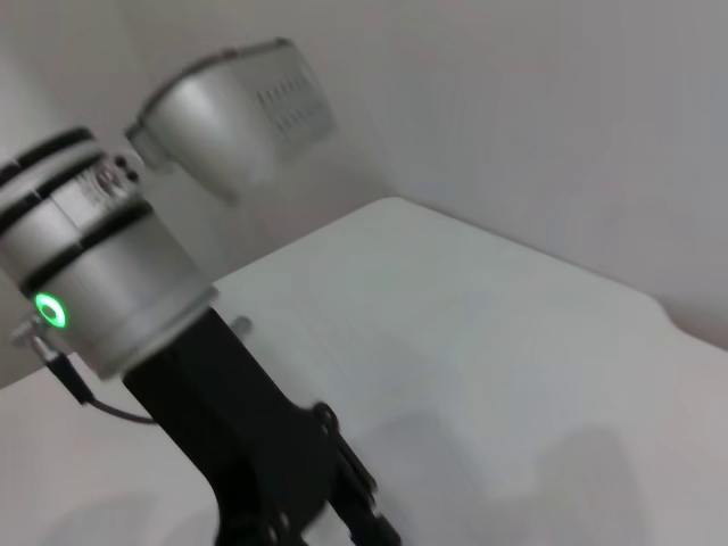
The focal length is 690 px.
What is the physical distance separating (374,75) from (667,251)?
1.170 feet

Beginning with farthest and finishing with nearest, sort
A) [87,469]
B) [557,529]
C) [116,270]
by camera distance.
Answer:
[87,469]
[557,529]
[116,270]

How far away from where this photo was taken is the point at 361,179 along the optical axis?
2.858 ft

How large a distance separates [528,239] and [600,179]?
125 mm

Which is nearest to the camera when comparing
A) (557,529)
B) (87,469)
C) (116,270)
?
(116,270)

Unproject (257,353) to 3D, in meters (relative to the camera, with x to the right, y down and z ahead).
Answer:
(-0.103, 0.071, 0.621)

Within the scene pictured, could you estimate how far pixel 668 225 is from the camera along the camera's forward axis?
50.9 centimetres

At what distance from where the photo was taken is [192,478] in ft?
1.677

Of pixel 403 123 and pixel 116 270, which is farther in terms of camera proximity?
pixel 403 123

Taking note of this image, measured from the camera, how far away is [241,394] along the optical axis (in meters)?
0.278

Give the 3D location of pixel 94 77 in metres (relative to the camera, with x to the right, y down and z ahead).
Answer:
(-0.426, -0.303, 1.072)

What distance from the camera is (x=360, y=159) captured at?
2.776ft

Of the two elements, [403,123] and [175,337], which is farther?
[403,123]

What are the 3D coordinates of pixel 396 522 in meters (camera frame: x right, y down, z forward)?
(0.015, 0.154, 0.430)

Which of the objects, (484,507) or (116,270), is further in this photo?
(484,507)

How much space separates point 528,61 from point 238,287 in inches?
14.89

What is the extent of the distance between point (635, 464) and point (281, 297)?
382 mm

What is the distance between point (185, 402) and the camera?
26.7cm

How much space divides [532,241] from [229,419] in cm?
44.4

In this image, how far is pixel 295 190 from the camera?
104.1cm

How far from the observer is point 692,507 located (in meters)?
0.395

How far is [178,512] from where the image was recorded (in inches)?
19.15

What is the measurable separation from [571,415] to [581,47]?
10.08 inches
